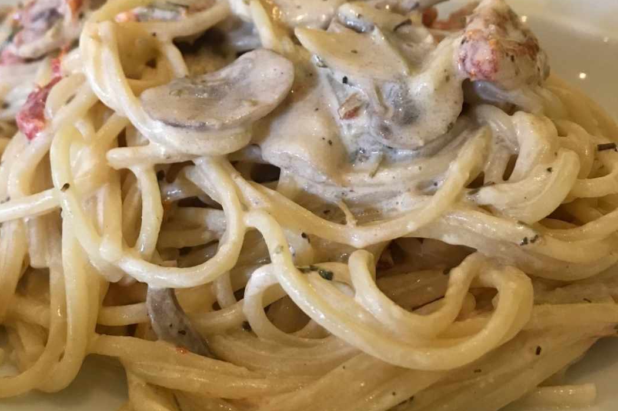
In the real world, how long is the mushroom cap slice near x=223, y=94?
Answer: Estimated 0.029 m.
